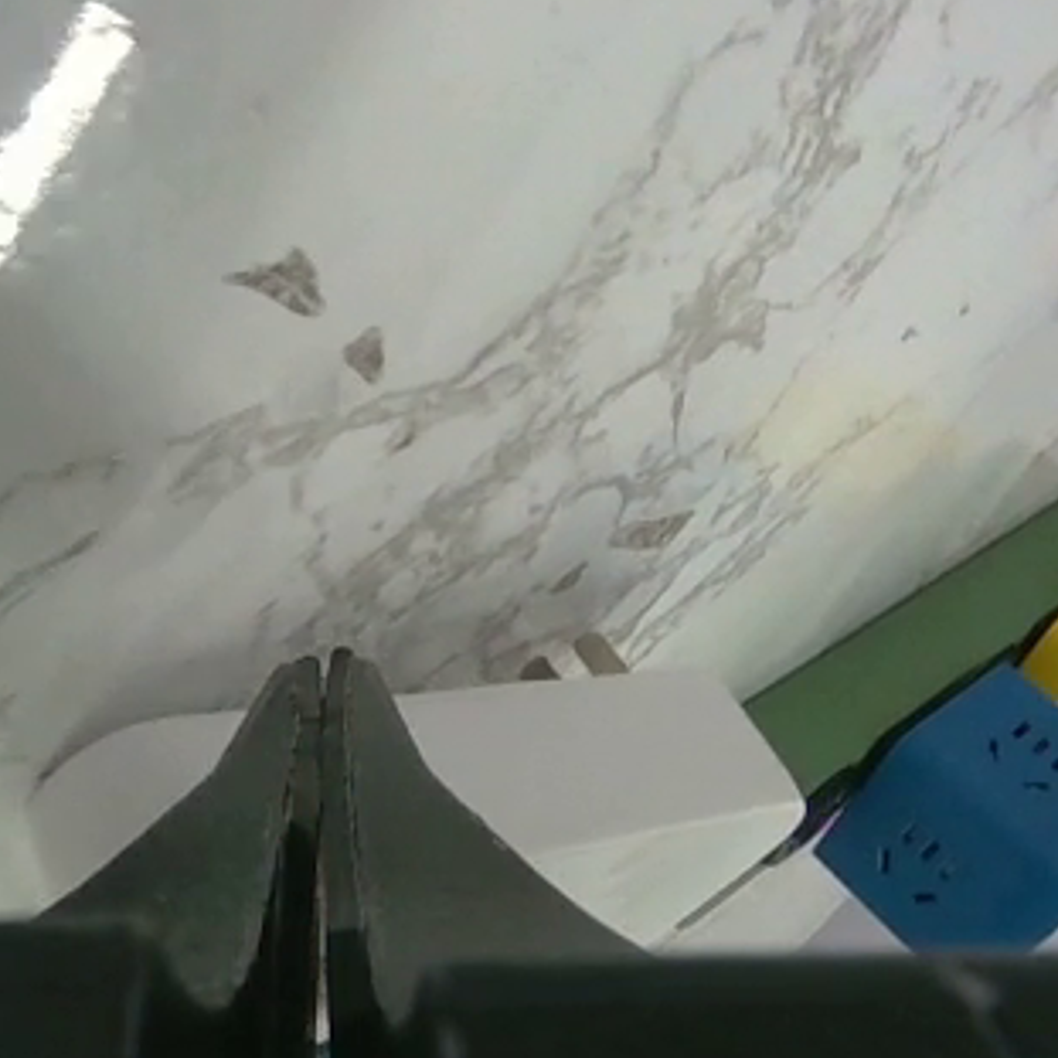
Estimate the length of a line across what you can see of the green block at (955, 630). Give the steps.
Physical span: about 3.3 cm
Edges: (925, 583), (983, 672)
Apparent span = sqrt((983 - 925)^2 + (672 - 583)^2) = 106 px
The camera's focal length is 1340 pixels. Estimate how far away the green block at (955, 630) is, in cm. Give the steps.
Depth = focal length * physical span / apparent span = 1340 * 3.3 / 106 = 41.7 cm
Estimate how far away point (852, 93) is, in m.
0.191
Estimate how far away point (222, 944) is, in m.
0.074
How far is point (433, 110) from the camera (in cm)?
13.9
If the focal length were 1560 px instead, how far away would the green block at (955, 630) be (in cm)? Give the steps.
Depth = focal length * physical span / apparent span = 1560 * 3.3 / 106 = 48.6 cm
